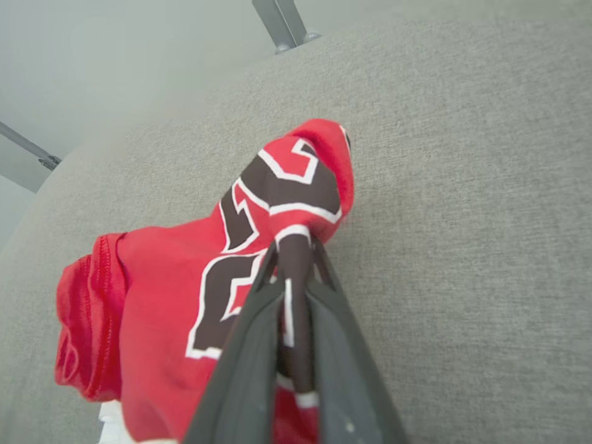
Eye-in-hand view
The spot at pixel 420,319 — depth?
Options: 1 inch | 6 inches | 3 inches | 11 inches
6 inches
Estimate how far from the lens the garment near 179,290 is.
Options: 3 inches | 9 inches | 5 inches
5 inches
What distance is the spot at pixel 390,137 from the camera at?
Options: 8 inches | 4 inches
8 inches
How far off is the spot at pixel 13,71 from whoever took this picture?
Options: 15 inches | 7 inches | 30 inches | 63 inches
30 inches
Is it more than 89 inches from the camera to the spot at pixel 20,174?
Options: No | Yes
No
Distance from camera: which is greater, the spot at pixel 491,25 or the spot at pixel 69,226?
Options: the spot at pixel 491,25 | the spot at pixel 69,226
the spot at pixel 69,226
How far is the spot at pixel 390,137 from the garment near 179,290?
Options: 6 inches | 12 inches
6 inches
